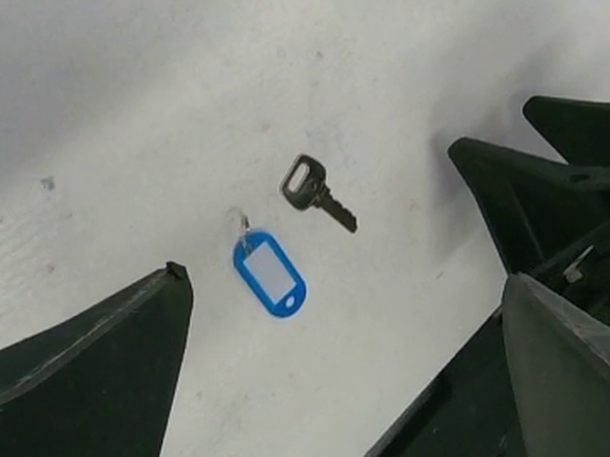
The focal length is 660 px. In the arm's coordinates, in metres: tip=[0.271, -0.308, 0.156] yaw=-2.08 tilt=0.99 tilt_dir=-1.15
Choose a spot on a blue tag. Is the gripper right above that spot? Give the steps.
Blue tag: at (261, 261)
Going straight down, the gripper lands at: (109, 212)
Offset right in the picture ≈ 0.068 m
Offset up in the picture ≈ -0.030 m
Picture right, in the arm's axes = (cos(yaw), sin(yaw)) = (cos(-2.08), sin(-2.08)) = (-0.487, -0.873)
Picture up, in the arm's axes = (-sin(yaw), cos(yaw)) = (0.873, -0.487)
Move = offset right · picture right + offset up · picture up = 0.068 · (-0.487, -0.873) + (-0.030) · (0.873, -0.487) = (-0.059, -0.045) m
Goal = tip + move = (0.271, -0.308) + (-0.059, -0.045) = (0.212, -0.353) m
Length of the move = √((-0.059)² + (-0.045)²) = 0.074 m
Lined up (within 0.02 m)? 0.074 ≥ 0.02, so no
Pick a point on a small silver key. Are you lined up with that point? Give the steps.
Small silver key: at (310, 194)
Going straight down, the gripper lands at: (109, 212)
Offset right in the picture ≈ 0.095 m
Offset up in the picture ≈ -0.001 m
Picture right, in the arm's axes = (cos(yaw), sin(yaw)) = (cos(-2.08), sin(-2.08)) = (-0.487, -0.873)
Picture up, in the arm's axes = (-sin(yaw), cos(yaw)) = (0.873, -0.487)
Move = offset right · picture right + offset up · picture up = 0.095 · (-0.487, -0.873) + (-0.001) · (0.873, -0.487) = (-0.047, -0.082) m
Goal = tip + move = (0.271, -0.308) + (-0.047, -0.082) = (0.224, -0.390) m
Length of the move = √((-0.047)² + (-0.082)²) = 0.095 m
Lined up (within 0.02 m)? 0.095 ≥ 0.02, so no
